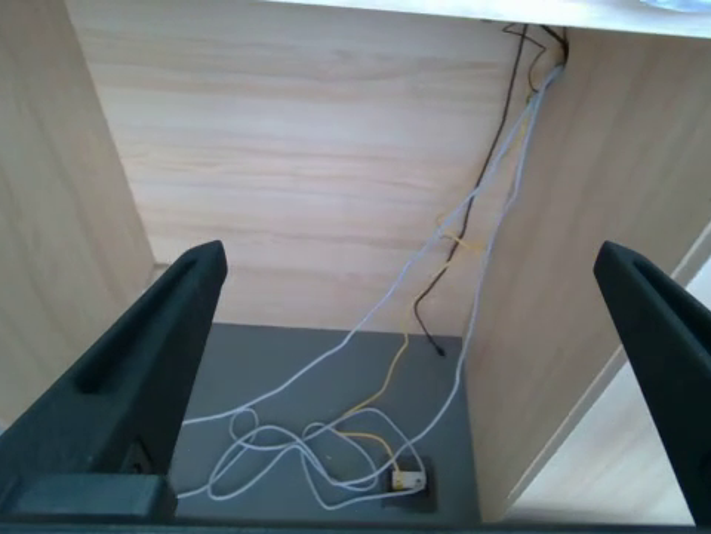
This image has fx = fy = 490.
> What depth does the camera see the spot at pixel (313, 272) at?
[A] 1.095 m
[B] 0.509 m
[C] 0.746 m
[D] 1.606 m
A
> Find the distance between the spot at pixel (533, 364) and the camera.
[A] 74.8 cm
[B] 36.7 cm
A
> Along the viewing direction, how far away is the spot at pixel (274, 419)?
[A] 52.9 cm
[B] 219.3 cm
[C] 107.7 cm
C
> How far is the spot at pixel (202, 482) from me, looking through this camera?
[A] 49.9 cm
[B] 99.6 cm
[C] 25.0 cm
B
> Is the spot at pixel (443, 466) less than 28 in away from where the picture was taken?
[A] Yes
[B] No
B
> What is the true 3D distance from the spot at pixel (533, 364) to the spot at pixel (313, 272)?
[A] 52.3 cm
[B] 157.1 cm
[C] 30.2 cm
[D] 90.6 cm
A
